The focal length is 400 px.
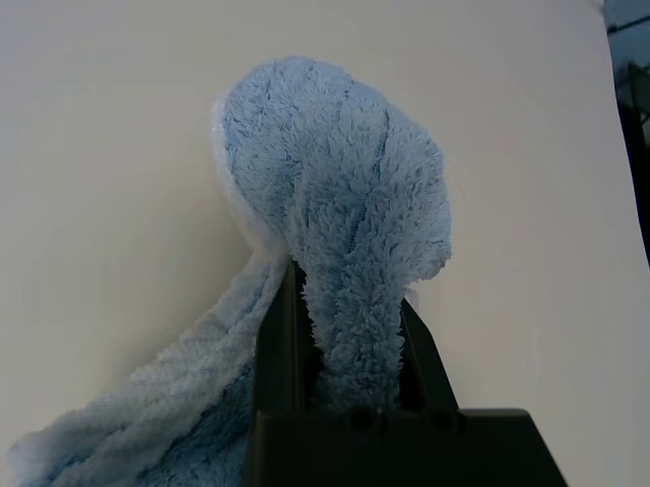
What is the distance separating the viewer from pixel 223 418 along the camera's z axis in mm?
106

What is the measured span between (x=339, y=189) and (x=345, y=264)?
2.2 centimetres

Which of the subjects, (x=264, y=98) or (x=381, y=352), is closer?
(x=381, y=352)

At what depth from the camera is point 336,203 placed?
0.11m

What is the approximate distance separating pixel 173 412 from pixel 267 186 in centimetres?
6.8

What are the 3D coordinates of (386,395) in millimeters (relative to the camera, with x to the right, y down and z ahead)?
(16, 36, 93)

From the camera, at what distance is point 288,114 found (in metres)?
0.13

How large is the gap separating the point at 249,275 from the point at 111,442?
0.187 feet

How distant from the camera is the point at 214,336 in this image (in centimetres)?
11.6

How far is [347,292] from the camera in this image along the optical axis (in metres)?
0.10

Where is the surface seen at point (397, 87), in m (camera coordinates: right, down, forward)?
(0.042, -0.084, 0.216)

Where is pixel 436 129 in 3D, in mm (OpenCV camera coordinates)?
(63, -62, 217)

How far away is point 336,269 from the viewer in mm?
105

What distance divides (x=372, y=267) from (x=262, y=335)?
0.03m

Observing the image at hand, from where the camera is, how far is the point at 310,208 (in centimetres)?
11.2

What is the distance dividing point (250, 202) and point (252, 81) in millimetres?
43

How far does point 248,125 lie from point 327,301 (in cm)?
6.5

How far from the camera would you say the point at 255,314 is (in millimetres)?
117

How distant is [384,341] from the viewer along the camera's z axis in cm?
9.7
